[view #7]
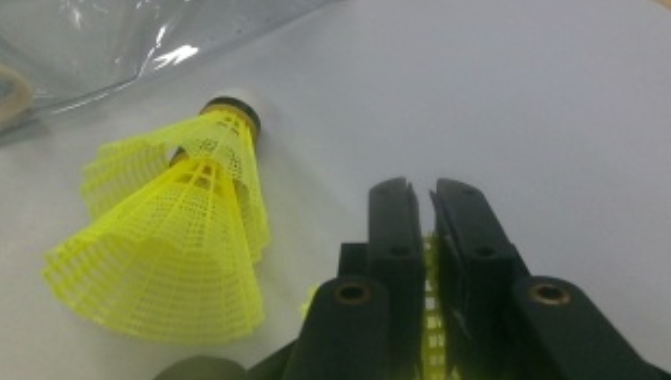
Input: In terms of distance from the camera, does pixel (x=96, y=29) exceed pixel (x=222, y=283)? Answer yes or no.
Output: yes
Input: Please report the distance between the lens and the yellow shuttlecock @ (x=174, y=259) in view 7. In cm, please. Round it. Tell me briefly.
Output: The depth is 18 centimeters.
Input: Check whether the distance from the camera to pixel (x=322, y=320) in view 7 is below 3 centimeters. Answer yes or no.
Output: no
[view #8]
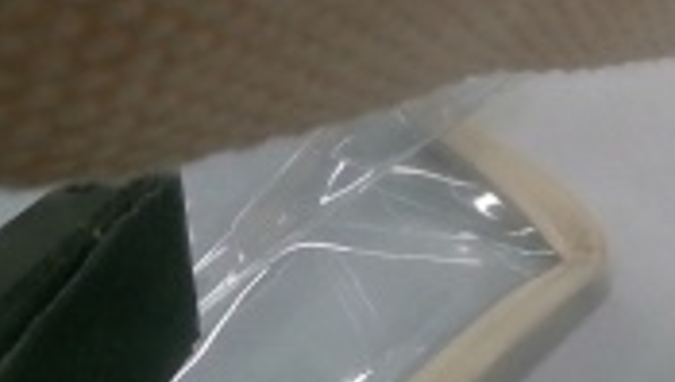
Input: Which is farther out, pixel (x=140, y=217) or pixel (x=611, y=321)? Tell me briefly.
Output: Pixel (x=611, y=321) is the farther one.
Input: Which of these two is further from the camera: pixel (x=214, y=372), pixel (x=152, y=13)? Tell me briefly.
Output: That would be pixel (x=214, y=372).
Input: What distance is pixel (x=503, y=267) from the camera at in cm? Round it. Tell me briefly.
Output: Estimated at 17 centimeters.
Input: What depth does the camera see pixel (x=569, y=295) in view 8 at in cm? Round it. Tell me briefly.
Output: Depth: 16 centimeters.
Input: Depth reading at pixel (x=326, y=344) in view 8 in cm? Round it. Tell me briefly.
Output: 16 centimeters from the camera.
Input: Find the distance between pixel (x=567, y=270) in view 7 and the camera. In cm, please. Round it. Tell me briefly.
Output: Close to 18 centimeters.
